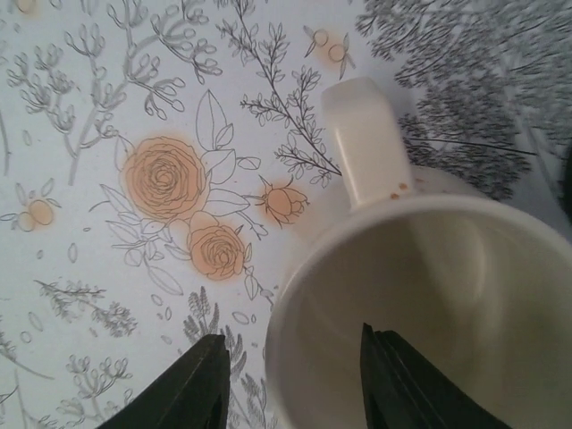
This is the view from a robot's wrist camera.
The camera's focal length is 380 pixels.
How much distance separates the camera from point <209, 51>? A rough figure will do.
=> 164 mm
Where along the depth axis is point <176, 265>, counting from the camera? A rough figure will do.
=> 184 mm
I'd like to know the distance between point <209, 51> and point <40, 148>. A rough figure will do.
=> 93 mm
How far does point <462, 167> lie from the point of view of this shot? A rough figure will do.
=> 161 mm
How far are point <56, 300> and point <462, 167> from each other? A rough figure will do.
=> 205 mm
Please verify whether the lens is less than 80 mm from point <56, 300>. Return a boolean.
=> false
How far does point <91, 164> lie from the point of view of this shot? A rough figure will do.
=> 180 mm
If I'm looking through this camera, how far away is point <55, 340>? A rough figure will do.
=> 201 mm
